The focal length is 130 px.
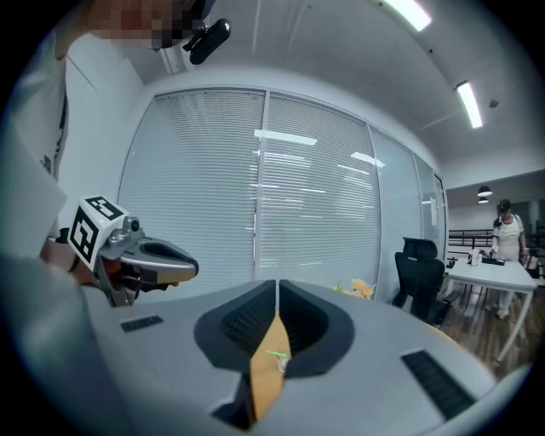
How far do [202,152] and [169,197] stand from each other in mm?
370

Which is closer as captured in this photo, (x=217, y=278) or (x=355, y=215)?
(x=217, y=278)

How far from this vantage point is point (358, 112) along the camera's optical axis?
3.472 feet

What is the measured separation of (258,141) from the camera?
0.824 metres

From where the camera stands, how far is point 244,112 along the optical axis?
818 millimetres

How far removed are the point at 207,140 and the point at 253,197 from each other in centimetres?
53.0

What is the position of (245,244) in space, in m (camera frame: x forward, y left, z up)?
(0.774, 0.180, -0.171)

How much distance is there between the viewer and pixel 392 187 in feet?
3.498

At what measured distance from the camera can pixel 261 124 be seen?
0.836 meters

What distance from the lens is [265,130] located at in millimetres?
837

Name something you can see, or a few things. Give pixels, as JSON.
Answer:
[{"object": "stick", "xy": [277, 353]}]

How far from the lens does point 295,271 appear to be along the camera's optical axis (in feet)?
2.720

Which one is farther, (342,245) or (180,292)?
(342,245)

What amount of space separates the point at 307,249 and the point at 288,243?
0.151m

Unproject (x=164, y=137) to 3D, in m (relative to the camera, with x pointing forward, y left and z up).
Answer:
(0.688, 0.818, 0.594)

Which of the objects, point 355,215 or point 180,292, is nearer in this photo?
point 180,292

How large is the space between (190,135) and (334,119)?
4.066 ft

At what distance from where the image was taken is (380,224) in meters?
0.995
